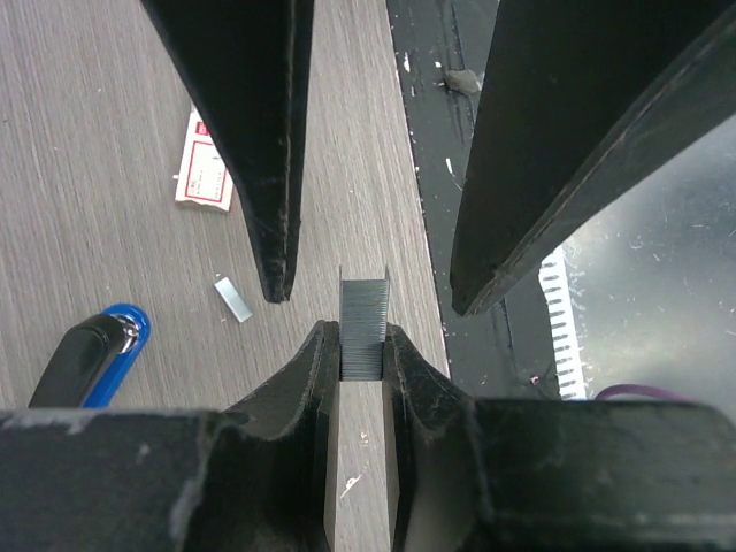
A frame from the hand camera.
The spot at (223, 270) has a depth from the camera of 0.346 m.
Between the spot at (294, 529) and the spot at (669, 263), the distance is 0.488 m.
Looking at the spot at (669, 263) and the spot at (171, 214), the one further back is the spot at (669, 263).
The image puts the spot at (680, 113) at a depth of 0.061 m.
Checking the spot at (422, 403) against the spot at (66, 352), the one with less depth is the spot at (422, 403).
The spot at (294, 529) has a depth from the camera of 0.065 m.
A string stretched from the spot at (680, 113) to the spot at (223, 270) would measure 0.325 m.
Taking depth into account, the spot at (66, 352) and the spot at (171, 214) are 0.122 m apart.
